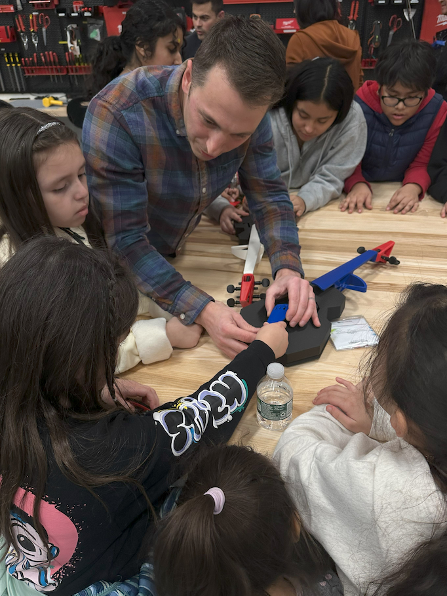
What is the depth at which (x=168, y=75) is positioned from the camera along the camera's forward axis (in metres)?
1.19

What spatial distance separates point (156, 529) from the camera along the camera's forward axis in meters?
0.80

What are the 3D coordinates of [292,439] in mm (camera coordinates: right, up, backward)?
(129, -263, -859)

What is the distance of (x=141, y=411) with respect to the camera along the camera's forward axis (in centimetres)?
95

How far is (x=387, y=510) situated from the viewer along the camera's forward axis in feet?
2.28

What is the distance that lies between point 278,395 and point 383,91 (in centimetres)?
140

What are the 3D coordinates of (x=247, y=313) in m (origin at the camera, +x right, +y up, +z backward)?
(0.06, -0.04, -1.21)

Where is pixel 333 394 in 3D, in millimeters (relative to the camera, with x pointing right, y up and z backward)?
(230, -200, -962)

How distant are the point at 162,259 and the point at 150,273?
0.05 metres

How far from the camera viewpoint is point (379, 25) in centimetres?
338

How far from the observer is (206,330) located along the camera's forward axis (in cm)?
122

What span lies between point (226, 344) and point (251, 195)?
588 millimetres

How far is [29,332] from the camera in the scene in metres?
0.69

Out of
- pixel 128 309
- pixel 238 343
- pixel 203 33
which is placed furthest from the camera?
pixel 203 33

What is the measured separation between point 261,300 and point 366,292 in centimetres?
31

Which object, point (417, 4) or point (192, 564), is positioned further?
point (417, 4)

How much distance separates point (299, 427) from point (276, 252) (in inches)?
24.7

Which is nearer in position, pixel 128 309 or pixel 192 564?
pixel 192 564

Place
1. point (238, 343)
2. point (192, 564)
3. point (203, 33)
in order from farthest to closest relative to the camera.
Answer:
1. point (203, 33)
2. point (238, 343)
3. point (192, 564)

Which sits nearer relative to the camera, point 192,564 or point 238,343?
point 192,564

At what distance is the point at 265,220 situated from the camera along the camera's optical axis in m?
1.46

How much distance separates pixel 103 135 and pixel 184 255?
500 millimetres

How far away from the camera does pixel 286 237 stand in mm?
1405
